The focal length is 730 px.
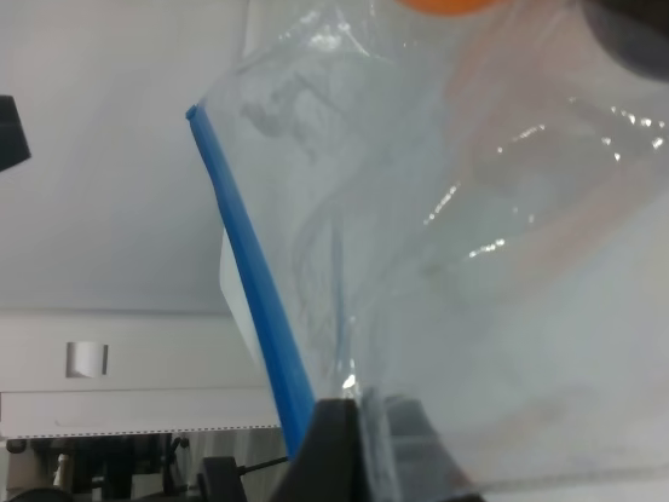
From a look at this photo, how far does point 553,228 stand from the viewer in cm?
29.7

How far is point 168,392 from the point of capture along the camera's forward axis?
3.720 ft

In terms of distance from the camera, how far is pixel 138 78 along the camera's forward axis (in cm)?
75.4

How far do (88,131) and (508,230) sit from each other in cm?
57.1

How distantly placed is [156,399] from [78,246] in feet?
1.241

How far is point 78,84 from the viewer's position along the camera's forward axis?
73.8 centimetres

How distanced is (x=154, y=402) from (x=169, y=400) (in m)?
0.024

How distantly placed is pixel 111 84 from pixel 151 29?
0.069 meters

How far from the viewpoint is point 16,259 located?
0.823 m

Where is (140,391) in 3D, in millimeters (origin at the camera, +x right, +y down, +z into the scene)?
(-295, 214, 1115)

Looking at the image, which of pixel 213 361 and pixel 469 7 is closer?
pixel 469 7

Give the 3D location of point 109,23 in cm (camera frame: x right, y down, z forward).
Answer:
(-21.7, -22.0, 71.8)

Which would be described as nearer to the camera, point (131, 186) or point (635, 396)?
point (635, 396)

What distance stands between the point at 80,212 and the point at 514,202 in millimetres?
616

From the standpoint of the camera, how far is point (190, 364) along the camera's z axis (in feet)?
3.686

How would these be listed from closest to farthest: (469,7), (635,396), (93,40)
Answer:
(635,396) → (469,7) → (93,40)

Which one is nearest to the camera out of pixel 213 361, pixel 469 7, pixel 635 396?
pixel 635 396

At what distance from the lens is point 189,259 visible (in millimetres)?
895

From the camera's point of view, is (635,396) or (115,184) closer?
(635,396)

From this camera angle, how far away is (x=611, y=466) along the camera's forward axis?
0.245 m

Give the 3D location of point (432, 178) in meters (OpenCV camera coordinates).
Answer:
(0.048, -0.036, 0.360)

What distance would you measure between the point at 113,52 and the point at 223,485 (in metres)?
0.432

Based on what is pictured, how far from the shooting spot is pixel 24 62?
71.4cm
